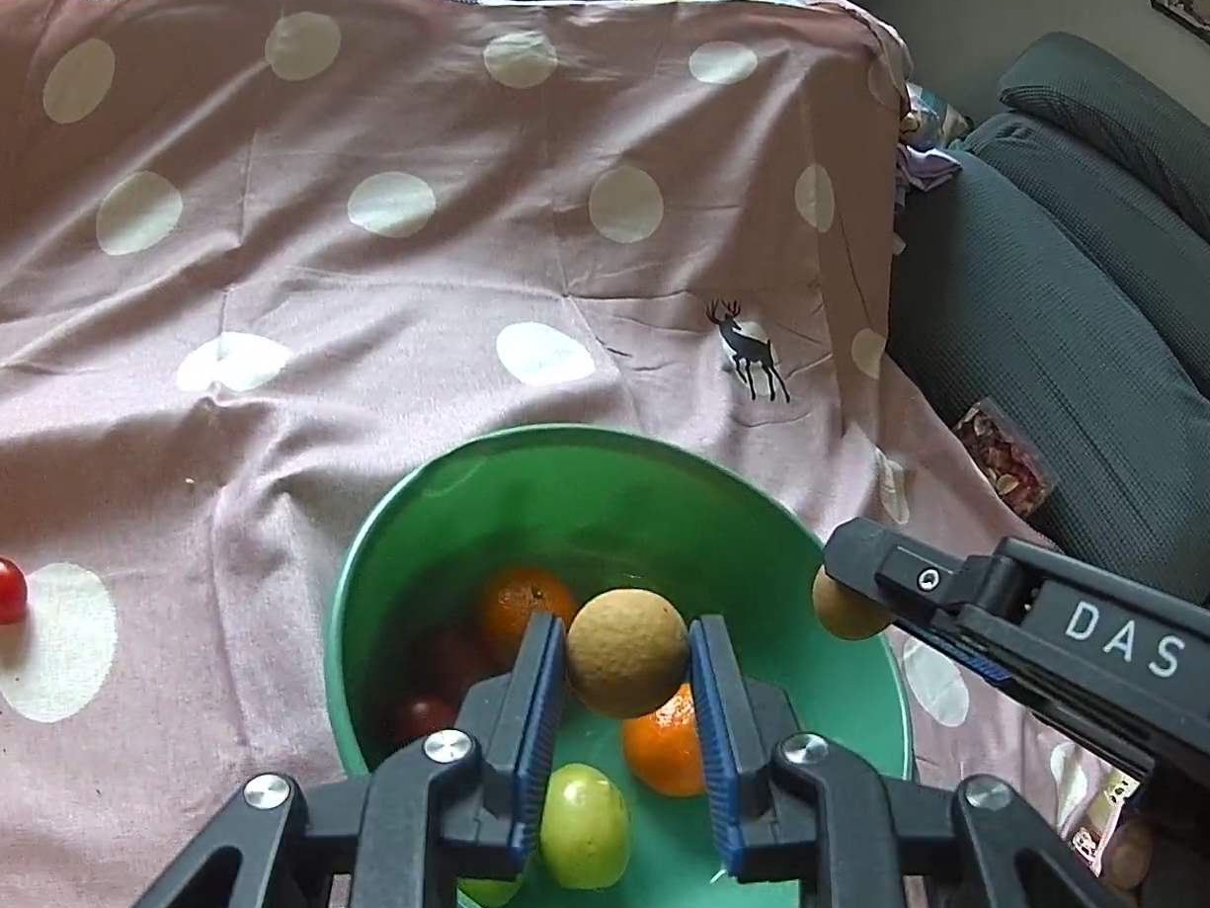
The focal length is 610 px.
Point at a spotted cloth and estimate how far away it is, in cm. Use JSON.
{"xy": [190, 261], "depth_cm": 28.4}
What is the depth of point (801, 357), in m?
0.53
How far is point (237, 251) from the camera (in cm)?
31.0
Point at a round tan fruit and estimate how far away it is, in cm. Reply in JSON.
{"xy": [629, 635], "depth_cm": 11.2}
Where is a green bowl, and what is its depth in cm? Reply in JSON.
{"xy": [596, 506], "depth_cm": 26.9}
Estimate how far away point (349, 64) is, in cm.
36.9
